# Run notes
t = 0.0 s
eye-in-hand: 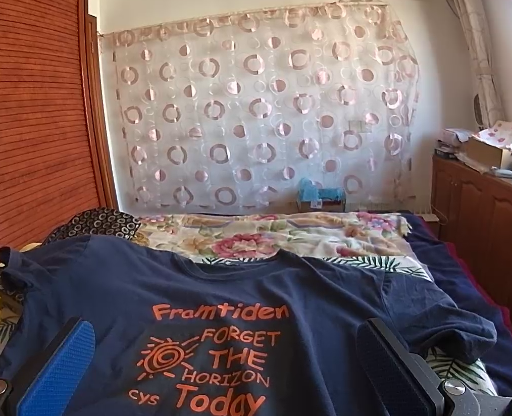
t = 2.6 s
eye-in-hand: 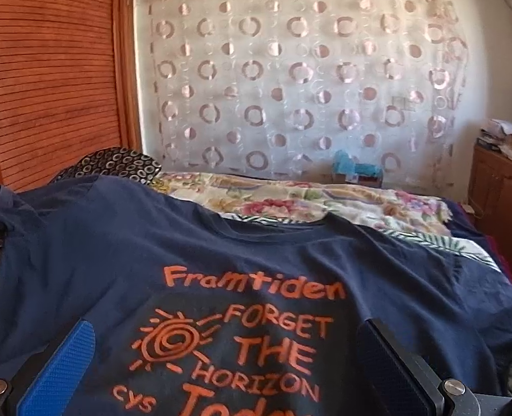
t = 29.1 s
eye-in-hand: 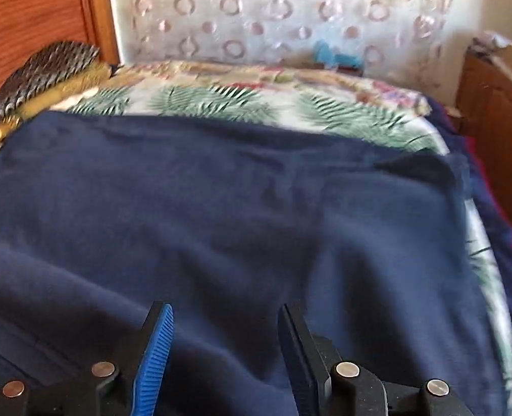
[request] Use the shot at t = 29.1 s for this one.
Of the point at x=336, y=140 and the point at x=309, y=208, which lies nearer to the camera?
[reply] the point at x=309, y=208
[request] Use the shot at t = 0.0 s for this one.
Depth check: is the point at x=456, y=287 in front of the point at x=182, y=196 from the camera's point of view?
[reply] yes
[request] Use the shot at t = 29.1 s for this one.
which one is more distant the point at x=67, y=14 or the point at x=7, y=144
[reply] the point at x=67, y=14
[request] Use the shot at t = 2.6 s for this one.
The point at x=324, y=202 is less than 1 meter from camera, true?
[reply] no
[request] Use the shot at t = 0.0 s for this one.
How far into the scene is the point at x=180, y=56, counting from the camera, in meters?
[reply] approx. 2.08 meters
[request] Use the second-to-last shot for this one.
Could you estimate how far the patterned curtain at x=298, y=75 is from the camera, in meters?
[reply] approx. 1.99 meters
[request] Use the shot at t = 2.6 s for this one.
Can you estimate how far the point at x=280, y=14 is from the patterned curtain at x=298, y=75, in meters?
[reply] approx. 0.44 meters
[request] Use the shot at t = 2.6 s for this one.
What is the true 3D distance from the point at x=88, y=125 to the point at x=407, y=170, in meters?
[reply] approx. 1.91 meters
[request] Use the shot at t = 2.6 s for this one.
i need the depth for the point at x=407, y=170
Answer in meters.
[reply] approx. 2.01 meters
